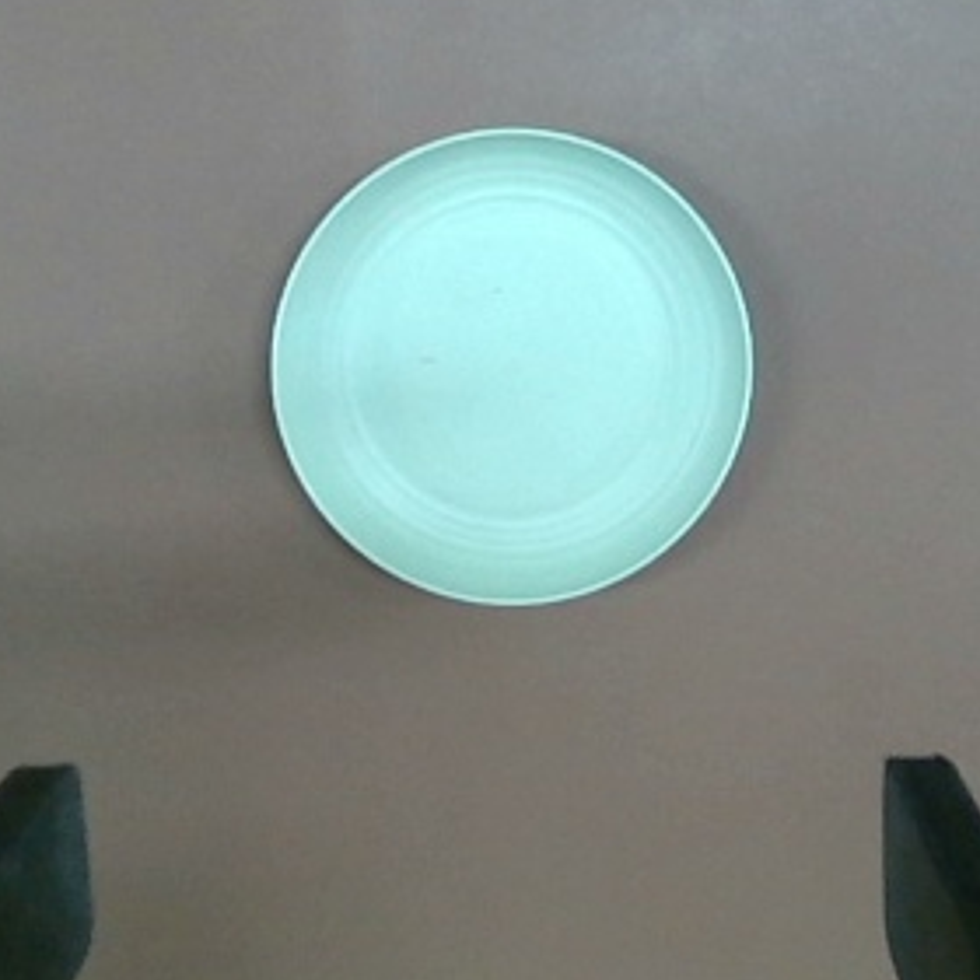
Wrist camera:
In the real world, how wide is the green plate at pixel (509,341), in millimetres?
Probably around 224 millimetres.
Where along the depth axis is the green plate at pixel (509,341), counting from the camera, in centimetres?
Approximately 65.1 centimetres.
